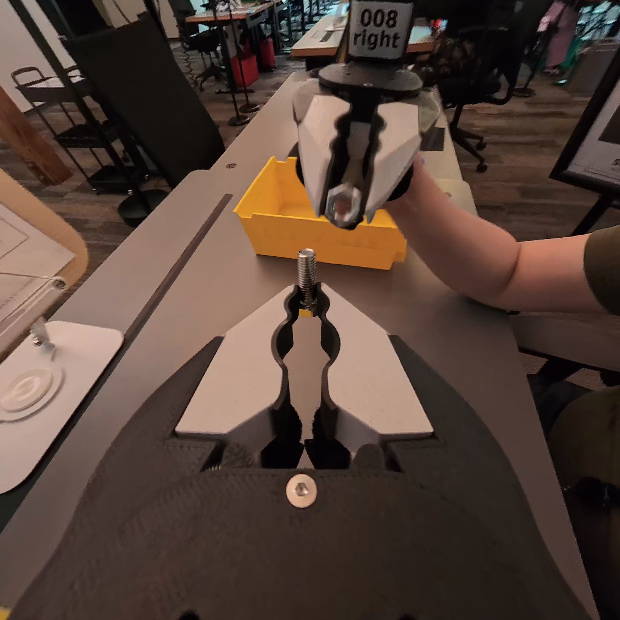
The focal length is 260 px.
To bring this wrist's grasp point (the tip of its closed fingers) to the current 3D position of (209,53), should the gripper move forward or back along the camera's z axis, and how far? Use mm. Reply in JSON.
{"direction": "forward", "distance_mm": 3628}

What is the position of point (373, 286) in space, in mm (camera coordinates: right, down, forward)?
(112, -41, 458)

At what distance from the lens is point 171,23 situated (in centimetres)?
437.7

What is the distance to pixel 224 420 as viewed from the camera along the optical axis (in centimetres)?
6.7

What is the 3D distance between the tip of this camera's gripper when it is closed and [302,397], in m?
0.236

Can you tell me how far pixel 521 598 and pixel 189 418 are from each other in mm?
71

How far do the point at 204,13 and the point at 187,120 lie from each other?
3776 millimetres

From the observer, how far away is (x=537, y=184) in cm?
184.6

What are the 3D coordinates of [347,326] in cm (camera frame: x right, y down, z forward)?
(1.4, 0.7, 10.0)

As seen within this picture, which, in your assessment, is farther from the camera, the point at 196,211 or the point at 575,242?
the point at 196,211

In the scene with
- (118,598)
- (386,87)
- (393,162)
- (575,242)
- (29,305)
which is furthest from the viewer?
(575,242)

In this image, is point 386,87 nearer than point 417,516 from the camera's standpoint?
No

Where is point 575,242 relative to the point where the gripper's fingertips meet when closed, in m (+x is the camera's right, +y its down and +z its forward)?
(0.325, -0.068, 0.165)

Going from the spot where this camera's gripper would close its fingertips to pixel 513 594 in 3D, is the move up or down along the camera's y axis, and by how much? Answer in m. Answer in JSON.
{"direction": "down", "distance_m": 0.057}

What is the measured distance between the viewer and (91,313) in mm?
458

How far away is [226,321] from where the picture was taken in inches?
16.95

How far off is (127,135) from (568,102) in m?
4.267

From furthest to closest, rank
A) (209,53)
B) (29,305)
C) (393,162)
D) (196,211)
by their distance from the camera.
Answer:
(209,53)
(196,211)
(29,305)
(393,162)

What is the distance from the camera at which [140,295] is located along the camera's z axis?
47.5 centimetres

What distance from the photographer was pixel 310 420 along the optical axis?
1.080ft

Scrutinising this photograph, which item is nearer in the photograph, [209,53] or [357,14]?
[357,14]

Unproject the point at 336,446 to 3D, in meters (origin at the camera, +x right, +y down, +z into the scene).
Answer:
(0.032, 0.163, 0.310)

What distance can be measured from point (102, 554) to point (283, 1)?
7074mm

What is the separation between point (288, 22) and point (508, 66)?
206.47 inches

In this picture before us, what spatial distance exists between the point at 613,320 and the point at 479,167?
1395 mm

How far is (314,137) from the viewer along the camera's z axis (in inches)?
5.40

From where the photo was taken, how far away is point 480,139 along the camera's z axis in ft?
6.996
